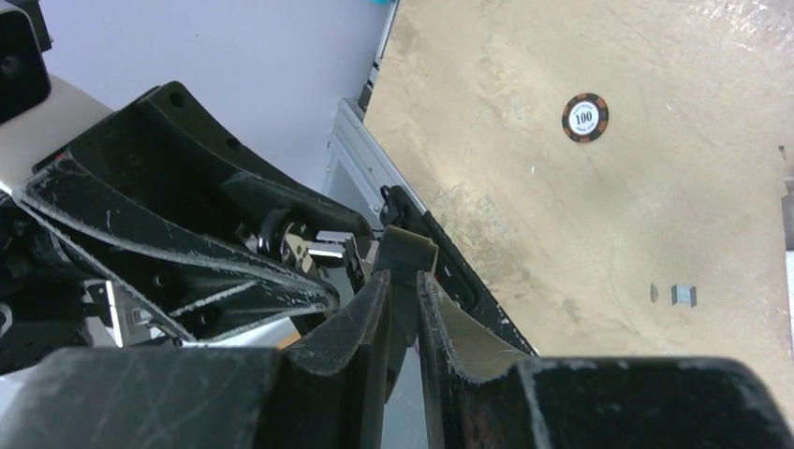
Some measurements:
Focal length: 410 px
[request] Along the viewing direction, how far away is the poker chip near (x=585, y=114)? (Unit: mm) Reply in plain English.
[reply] Depth: 331 millimeters.
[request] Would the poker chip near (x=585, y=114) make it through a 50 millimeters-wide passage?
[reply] Yes.
